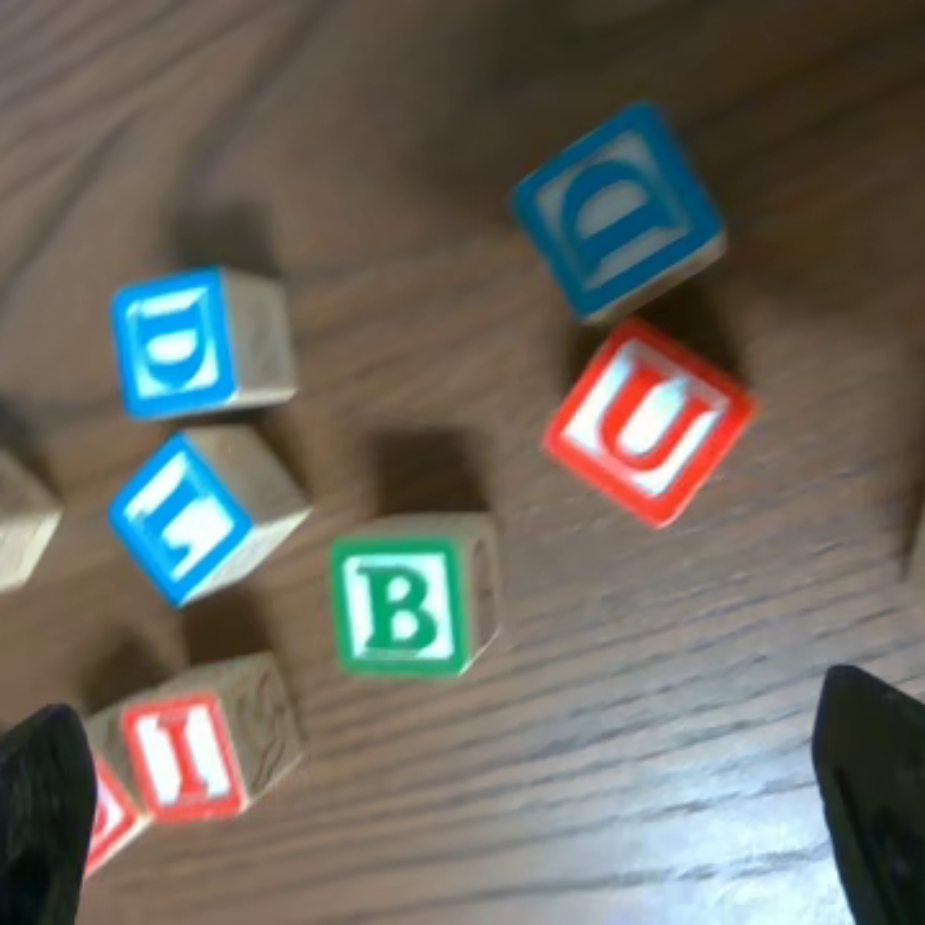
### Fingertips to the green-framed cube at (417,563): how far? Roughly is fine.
~8 cm.

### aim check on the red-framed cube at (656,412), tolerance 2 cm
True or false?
False.

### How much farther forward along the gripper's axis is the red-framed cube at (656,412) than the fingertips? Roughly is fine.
~8 cm.

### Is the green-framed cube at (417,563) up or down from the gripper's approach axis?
Down.

